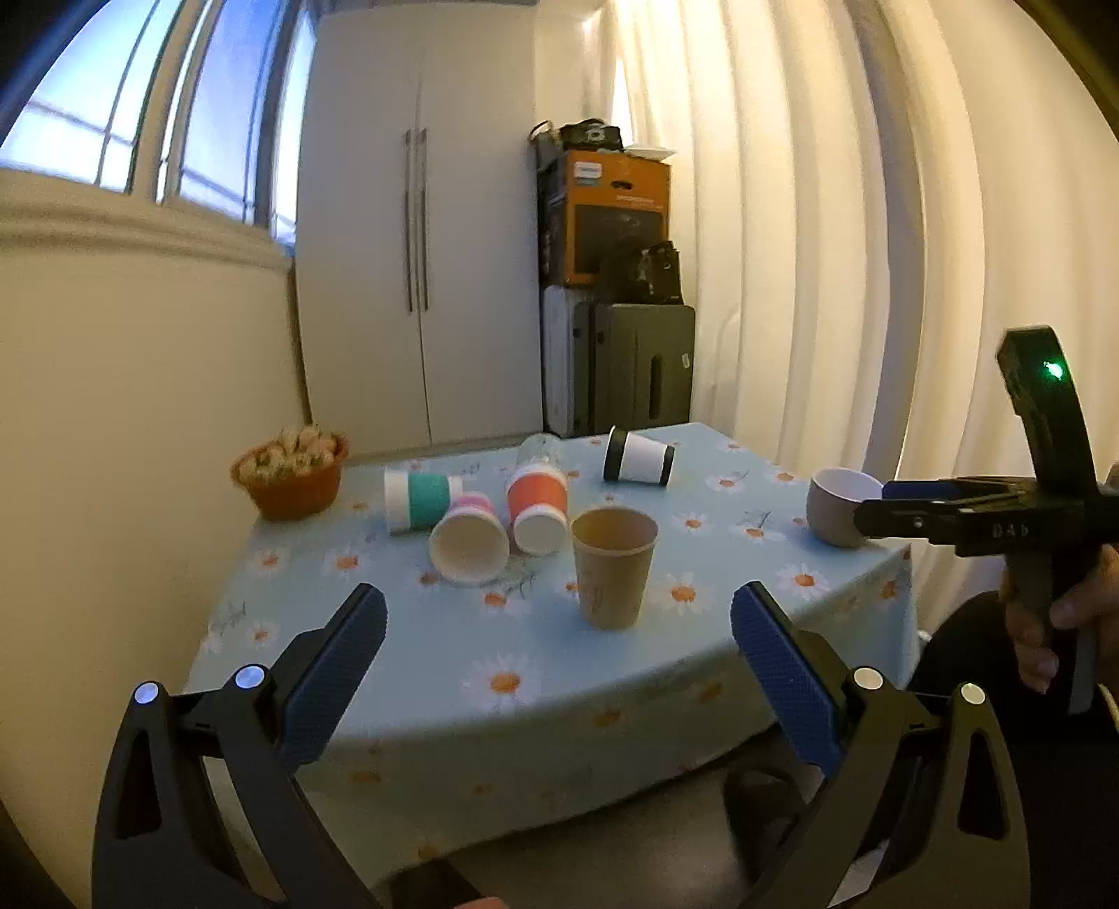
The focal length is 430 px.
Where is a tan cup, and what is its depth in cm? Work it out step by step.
Pixel: (612, 535)
Endpoints: (611, 506), (626, 627)
Apparent size = sqrt((626 - 611)^2 + (627 - 506)^2) = 122 px
Physical size: about 10.3 cm
Distance from the camera = focal length * physical size / apparent size = 430 * 10.3 / 122 = 36.3 cm
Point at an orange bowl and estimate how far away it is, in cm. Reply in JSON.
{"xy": [293, 496], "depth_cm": 47.5}
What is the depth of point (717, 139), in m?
1.067
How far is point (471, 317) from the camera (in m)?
1.667
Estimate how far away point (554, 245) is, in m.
1.536
